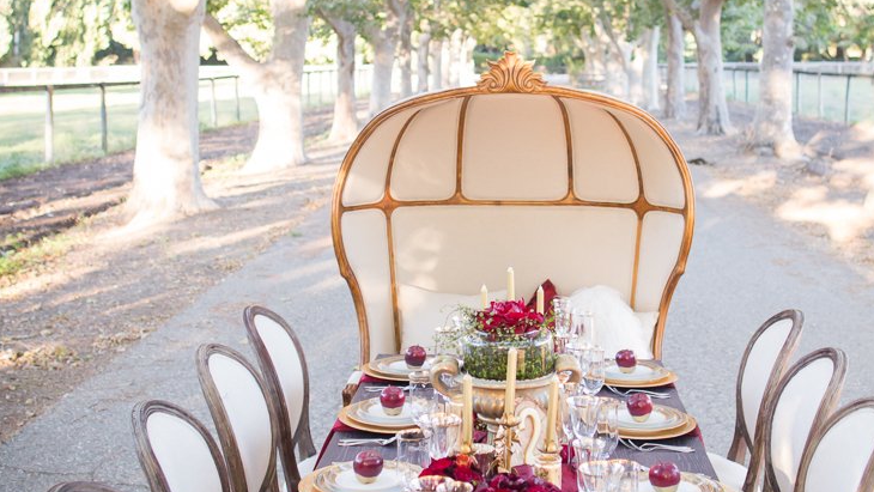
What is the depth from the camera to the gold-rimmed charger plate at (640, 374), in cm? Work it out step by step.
Edges: (604, 374), (675, 374)
True span across the view ≈ 33.5 cm
Span in the image = 675 - 604 = 71 px
Focal length ≈ 1080 px
Depth = focal length × true span / span in the image = 1080 × 33.5 / 71 = 509.6 cm
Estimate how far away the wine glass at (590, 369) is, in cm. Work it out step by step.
Edges: (588, 343), (595, 395)
True span across the view ≈ 23.9 cm
Span in the image = √((595 - 588)² + (395 - 343)²) = 52 px
Depth = focal length × true span / span in the image = 1080 × 23.9 / 52 = 496.4 cm
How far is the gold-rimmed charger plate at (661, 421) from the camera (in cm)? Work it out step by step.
Edges: (617, 418), (697, 424)
True span across the view ≈ 32.5 cm
Span in the image = √((697 - 617)² + (424 - 418)²) = 80 px
Depth = focal length × true span / span in the image = 1080 × 32.5 / 80 = 438.8 cm
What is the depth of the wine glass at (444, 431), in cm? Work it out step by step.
Edges: (443, 404), (440, 459)
True span across the view ≈ 18.3 cm
Span in the image = √((443 - 440)² + (459 - 404)²) = 55 px
Depth = focal length × true span / span in the image = 1080 × 18.3 / 55 = 359.3 cm
